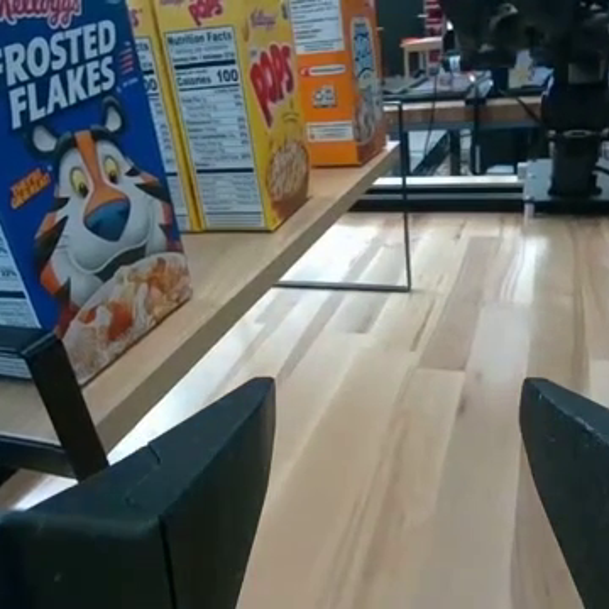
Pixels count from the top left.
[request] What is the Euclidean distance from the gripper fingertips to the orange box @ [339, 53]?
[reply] 0.328 m
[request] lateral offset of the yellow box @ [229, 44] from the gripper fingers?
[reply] 0.069 m left
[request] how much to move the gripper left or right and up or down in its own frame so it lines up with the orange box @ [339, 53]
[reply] 0.022 m left / 0.092 m up
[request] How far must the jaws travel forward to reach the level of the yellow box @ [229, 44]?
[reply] 0.182 m
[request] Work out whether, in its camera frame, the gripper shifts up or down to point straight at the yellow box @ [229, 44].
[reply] up
